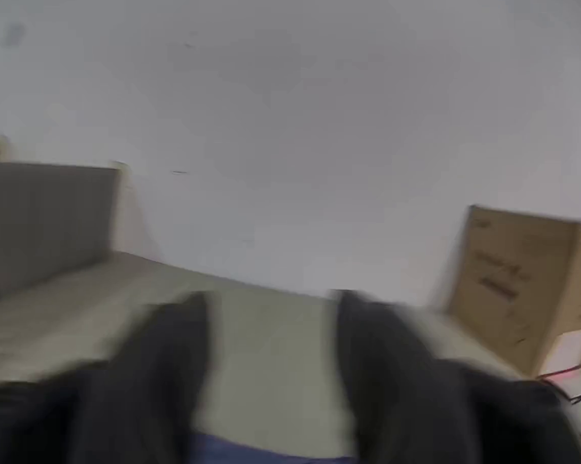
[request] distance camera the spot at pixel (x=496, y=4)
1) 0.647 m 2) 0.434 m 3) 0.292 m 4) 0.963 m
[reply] 4
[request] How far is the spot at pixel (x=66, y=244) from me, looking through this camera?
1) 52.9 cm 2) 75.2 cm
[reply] 2
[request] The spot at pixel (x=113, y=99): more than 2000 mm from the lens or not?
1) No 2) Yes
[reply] 1
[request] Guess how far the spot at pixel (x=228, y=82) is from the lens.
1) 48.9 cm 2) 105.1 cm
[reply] 2
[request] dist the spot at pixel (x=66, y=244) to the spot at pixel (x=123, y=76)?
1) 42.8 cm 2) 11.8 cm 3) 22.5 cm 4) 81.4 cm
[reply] 4
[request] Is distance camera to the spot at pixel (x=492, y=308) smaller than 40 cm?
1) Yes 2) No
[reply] 2
